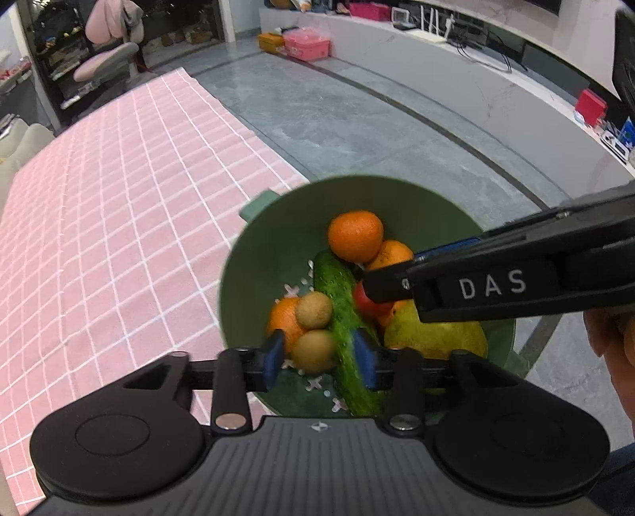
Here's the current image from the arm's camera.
**For this image, determine the depth of pixel [456, 167]. Measure in cm. Leave out the unit.**
98.4

**Which is further into the scene, the brown fruit located at [314, 351] or the cucumber located at [337, 285]?**
cucumber

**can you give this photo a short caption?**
gripper over a bowl of produce

**Does pixel [246, 116] appear deeper in the image than pixel [258, 284]? Yes or no?**
yes

**Report the depth value at pixel [241, 272]. Measure in cm. Leave out the unit.**
20.5

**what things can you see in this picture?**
there's a black gripper, a green colander with oranges, brown fruits, a cucumber, a red fruit and a yellow-green fruit, a pink checked tablecloth, an office chair and a long white counter with bits and pieces on it.

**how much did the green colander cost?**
i can't tell its price from the photo.

